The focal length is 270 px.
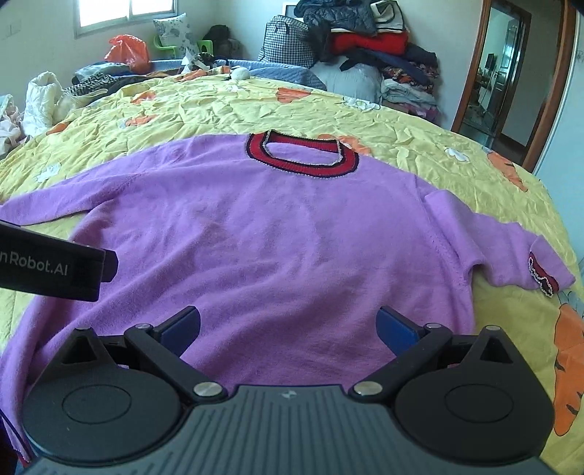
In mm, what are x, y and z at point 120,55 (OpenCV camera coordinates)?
(-1006, -1125, 1071)

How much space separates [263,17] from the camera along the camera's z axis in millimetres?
2072

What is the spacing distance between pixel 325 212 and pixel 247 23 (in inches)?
119.61

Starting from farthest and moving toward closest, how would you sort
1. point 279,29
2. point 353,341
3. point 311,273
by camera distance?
point 279,29 > point 311,273 > point 353,341

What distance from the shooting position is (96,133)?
0.452 metres

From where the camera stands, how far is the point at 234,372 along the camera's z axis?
17.0 centimetres

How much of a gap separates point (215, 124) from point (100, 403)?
521mm

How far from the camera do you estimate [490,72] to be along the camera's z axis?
2.536m

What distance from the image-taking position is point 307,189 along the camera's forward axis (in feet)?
1.077

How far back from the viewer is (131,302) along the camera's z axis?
0.645 feet

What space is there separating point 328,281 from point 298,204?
4.35 inches

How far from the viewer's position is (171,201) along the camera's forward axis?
29.8 cm

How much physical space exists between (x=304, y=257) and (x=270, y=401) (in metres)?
0.200

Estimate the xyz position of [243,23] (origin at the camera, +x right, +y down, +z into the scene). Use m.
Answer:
(-0.512, -2.401, 2.178)

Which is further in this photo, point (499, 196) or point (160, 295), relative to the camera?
point (499, 196)

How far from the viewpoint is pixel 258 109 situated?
1.782 ft

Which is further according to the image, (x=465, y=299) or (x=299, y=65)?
(x=299, y=65)

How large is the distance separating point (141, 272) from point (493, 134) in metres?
4.194

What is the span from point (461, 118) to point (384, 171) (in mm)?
2268

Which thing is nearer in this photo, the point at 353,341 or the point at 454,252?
the point at 353,341

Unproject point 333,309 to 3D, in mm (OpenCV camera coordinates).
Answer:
(34, 51, 211)

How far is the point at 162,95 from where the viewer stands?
61.9 cm

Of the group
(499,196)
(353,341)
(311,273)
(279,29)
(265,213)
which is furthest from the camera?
(279,29)
